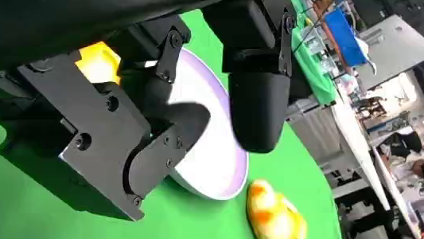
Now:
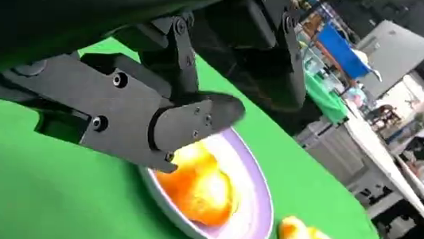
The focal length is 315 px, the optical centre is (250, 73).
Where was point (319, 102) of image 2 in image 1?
[312, 81]
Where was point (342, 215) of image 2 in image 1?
[309, 188]
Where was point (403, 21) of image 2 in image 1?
[413, 19]
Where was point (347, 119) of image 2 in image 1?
[334, 103]
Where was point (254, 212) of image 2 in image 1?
[231, 169]
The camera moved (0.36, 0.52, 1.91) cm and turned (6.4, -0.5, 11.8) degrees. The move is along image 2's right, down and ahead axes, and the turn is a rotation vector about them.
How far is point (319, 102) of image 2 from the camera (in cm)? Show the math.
In image 1: (312, 81)
Lens distortion: small
Corrected for the turn = (312, 81) rotated by (-6.4, 0.5, -11.8) degrees = (319, 103)
Parallax in y = 103 - 102 = 1 px, too small to triangulate
Depth: about 113.1 cm
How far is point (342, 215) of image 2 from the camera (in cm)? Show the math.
In image 1: (309, 188)
Lens distortion: small
Corrected for the turn = (309, 188) rotated by (-6.4, 0.5, -11.8) degrees = (342, 214)
Parallax in y = 214 - 215 = -1 px, too small to triangulate
Depth: about 63.8 cm
